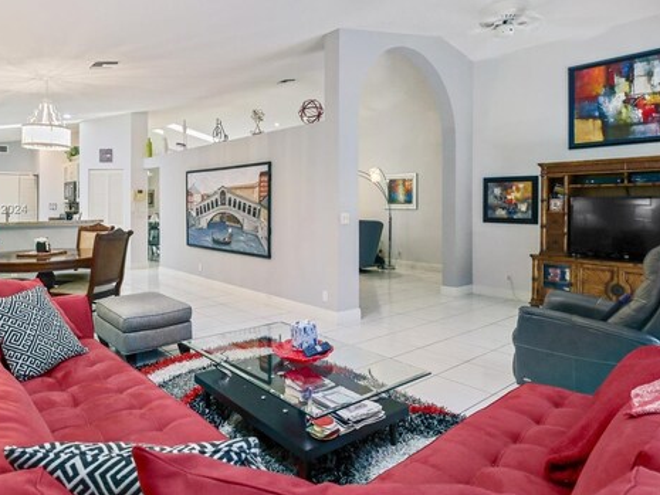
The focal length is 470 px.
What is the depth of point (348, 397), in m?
2.154
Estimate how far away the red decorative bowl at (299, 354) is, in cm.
244.1
